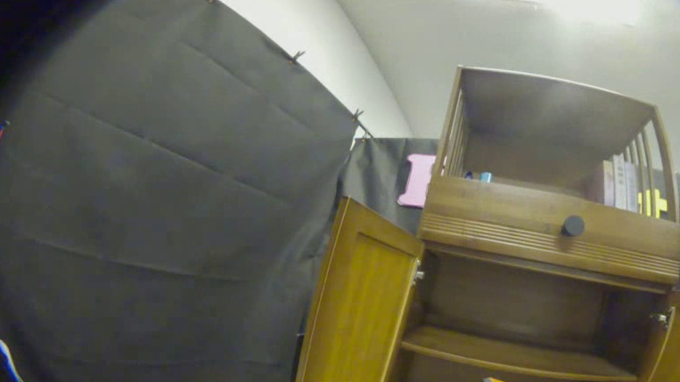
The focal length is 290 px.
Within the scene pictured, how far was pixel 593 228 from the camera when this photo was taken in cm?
39.0

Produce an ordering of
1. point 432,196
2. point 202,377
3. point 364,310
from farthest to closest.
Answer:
1. point 202,377
2. point 432,196
3. point 364,310

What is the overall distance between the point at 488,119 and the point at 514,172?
0.777ft

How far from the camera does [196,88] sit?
1.00 meters

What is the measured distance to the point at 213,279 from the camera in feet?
3.24

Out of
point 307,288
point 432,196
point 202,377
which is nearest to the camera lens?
point 432,196

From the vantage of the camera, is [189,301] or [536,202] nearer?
[536,202]

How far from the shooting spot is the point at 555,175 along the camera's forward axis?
0.78 meters

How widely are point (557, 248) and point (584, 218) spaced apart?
0.320 ft

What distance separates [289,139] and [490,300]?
1.18 metres

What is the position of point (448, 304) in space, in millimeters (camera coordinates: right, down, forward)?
(336, 399, 778)

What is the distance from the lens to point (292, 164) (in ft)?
4.55

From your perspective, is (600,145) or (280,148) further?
(280,148)

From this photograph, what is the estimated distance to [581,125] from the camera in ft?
2.26

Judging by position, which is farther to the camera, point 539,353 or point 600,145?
point 600,145

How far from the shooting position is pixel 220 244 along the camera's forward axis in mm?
1044

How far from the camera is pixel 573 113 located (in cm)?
67.5

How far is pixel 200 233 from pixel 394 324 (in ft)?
2.67

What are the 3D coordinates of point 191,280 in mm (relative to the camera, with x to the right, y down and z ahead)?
(-572, 339, 913)

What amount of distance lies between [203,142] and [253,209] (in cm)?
39.0

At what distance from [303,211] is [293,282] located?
0.40m

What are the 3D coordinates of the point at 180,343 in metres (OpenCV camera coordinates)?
(-0.639, 0.583, 0.801)

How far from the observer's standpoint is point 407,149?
1.58 metres
